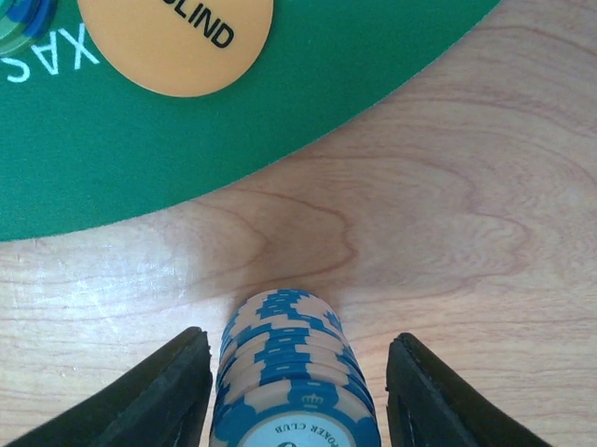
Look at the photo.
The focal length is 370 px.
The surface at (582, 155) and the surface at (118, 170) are 6 inches apart.
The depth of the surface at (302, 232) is 5 inches.
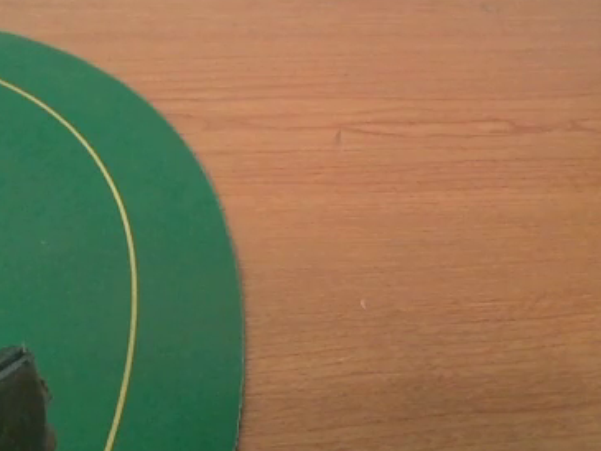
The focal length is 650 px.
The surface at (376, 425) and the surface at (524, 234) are 4 inches apart.
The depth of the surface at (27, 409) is 4 inches.
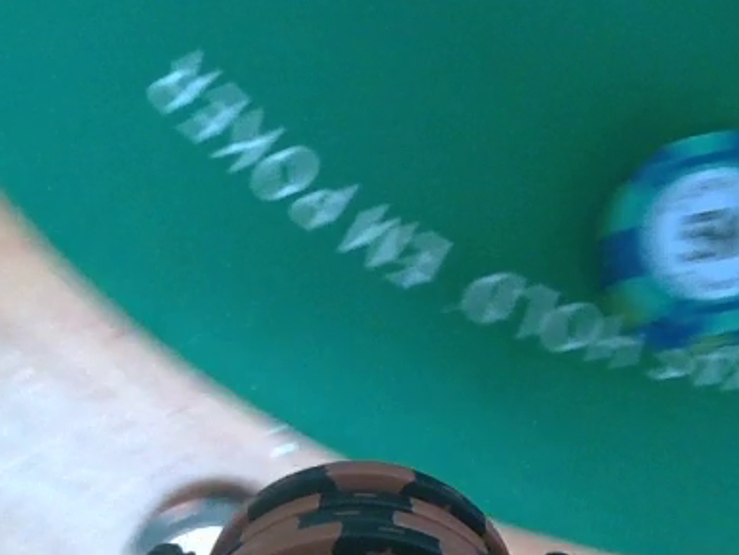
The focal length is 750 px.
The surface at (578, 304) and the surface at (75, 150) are 5 inches apart.
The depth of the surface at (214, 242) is 7 inches.
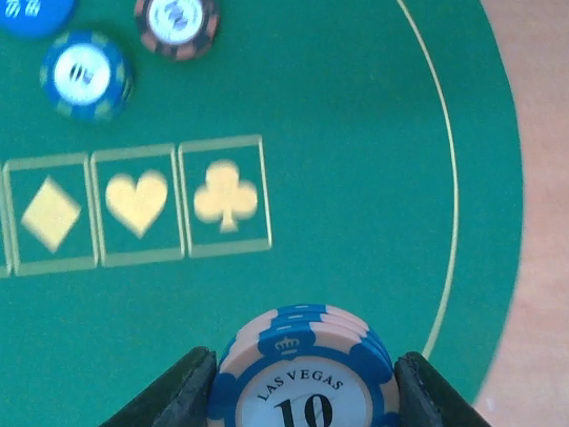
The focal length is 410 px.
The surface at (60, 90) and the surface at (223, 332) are 6 inches apart.
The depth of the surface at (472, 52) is 8 inches.
